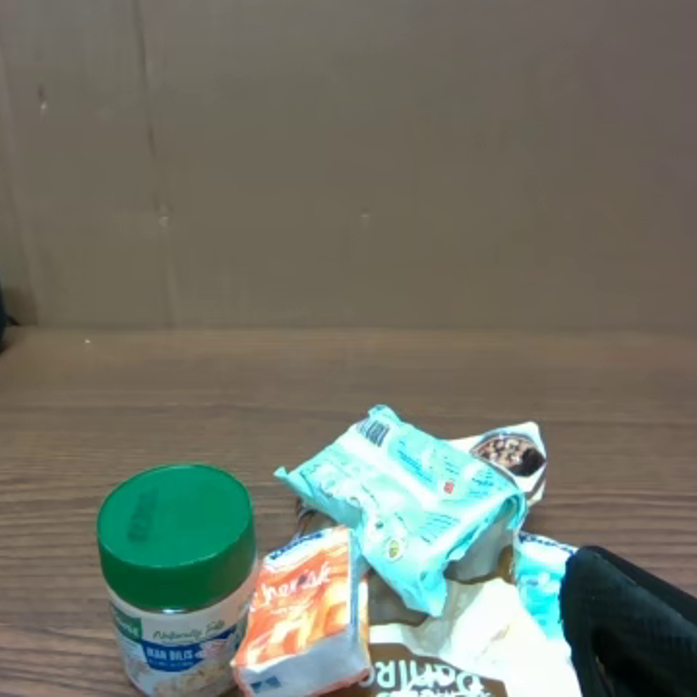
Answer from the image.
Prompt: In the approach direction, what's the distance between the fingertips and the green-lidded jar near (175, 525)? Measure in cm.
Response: The remaining forward travel before the fingers are even with the green-lidded jar near (175, 525) is 12.8cm.

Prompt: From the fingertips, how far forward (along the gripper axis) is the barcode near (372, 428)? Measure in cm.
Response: The forward offset of the barcode near (372, 428) from the gripper's fingertips along the gripper's pointing direction is 22.0cm.

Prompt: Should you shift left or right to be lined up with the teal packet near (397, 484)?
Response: Measured against the claw, the teal packet near (397, 484) lies right.

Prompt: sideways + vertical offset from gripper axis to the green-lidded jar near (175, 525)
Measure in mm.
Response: Aligning the claw with the green-lidded jar near (175, 525) in the gripper's frame takes 36mm to the left and 100mm down.

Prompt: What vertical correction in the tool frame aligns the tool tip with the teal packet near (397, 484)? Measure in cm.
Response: The up/down move of the end effector in its own frame that lines it up with the teal packet near (397, 484) is 11.5cm down.

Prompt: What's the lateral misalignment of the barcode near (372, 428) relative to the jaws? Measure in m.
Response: Measured left/right from the fingertips, the barcode near (372, 428) sits 0.059m to the right.

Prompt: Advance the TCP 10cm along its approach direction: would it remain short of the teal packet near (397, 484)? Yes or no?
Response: Yes

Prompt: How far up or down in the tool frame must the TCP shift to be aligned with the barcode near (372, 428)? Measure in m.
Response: The up/down offset of the barcode near (372, 428) from the tool axis, in the gripper's own frame, is 0.111m down.

